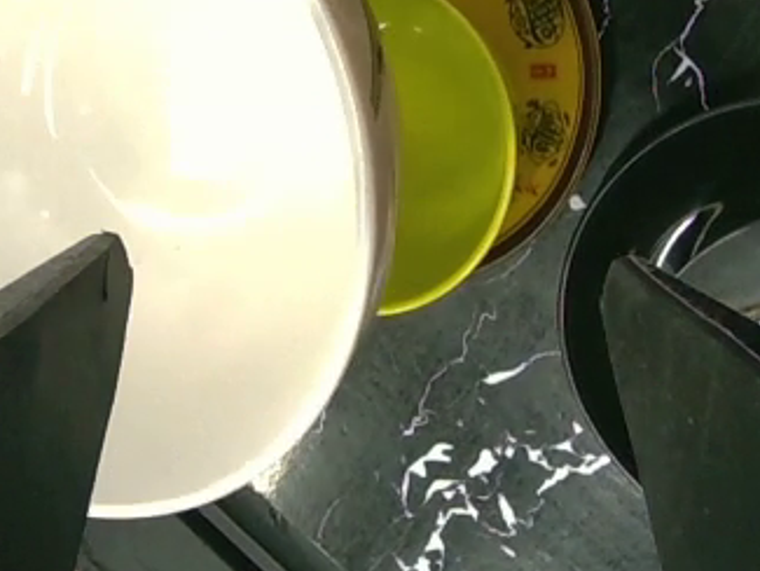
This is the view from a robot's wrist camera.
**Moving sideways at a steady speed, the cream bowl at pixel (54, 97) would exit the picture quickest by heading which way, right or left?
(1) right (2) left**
2

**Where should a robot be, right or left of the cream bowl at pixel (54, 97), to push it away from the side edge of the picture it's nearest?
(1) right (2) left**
2

